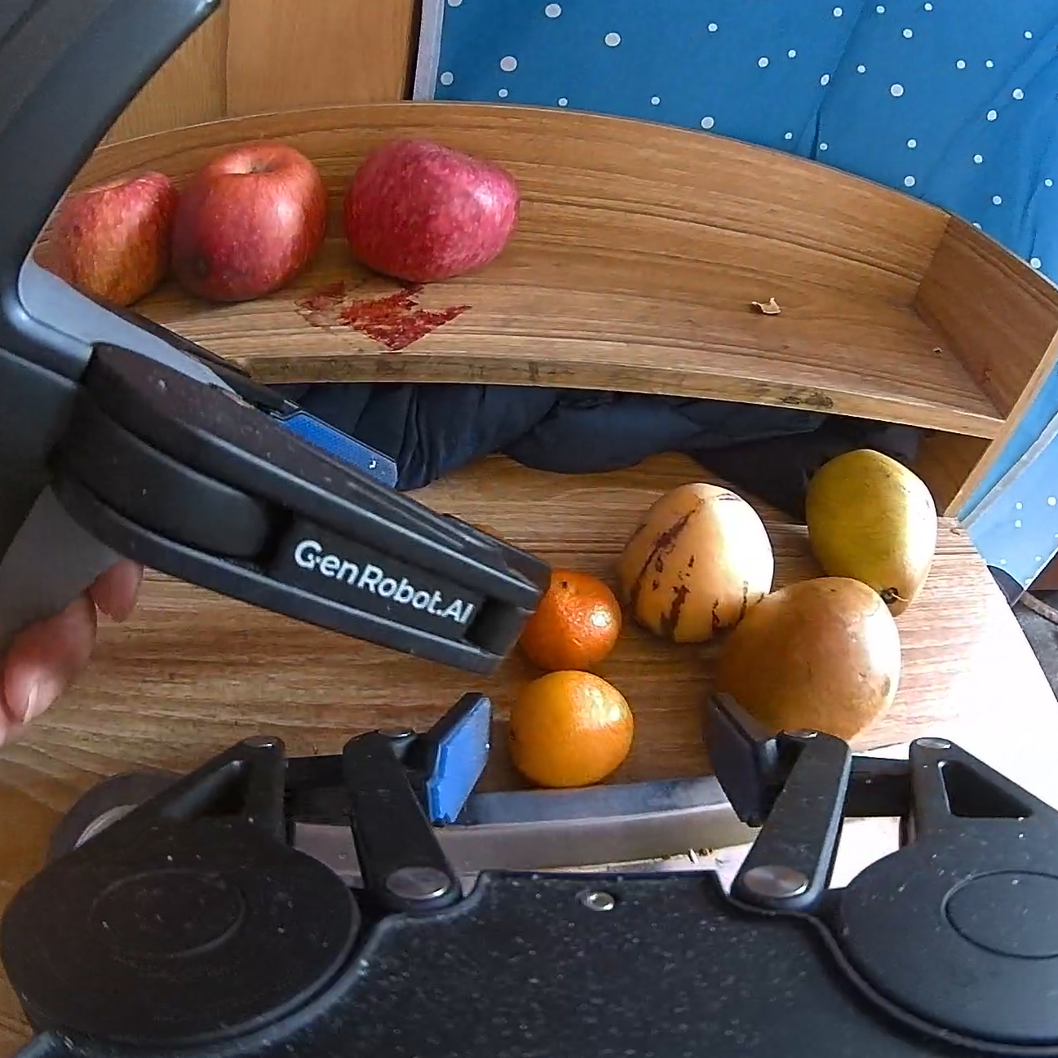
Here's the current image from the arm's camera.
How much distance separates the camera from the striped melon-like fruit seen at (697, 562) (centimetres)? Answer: 18.4 centimetres
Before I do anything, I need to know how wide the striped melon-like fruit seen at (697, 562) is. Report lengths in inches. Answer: 2.1 inches
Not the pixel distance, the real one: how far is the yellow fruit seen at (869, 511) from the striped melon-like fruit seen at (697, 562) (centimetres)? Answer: 8.0 centimetres
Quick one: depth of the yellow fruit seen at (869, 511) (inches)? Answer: 8.4 inches
